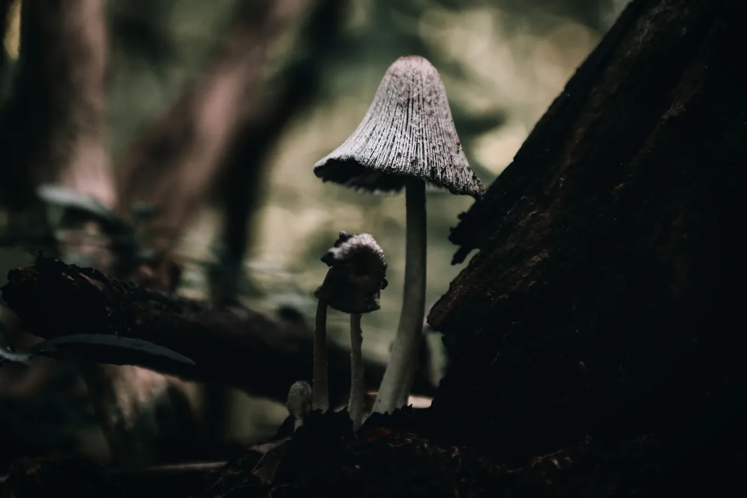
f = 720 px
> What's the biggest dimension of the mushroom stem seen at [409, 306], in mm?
about 60 millimeters
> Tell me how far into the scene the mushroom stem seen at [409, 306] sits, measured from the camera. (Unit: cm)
about 18.7 centimeters
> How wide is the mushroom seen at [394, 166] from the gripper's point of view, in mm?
about 42 millimeters
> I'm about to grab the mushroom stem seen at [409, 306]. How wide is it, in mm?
about 5 millimeters
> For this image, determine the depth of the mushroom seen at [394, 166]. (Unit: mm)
about 166 millimeters
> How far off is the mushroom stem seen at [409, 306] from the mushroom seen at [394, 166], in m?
about 0.040 meters
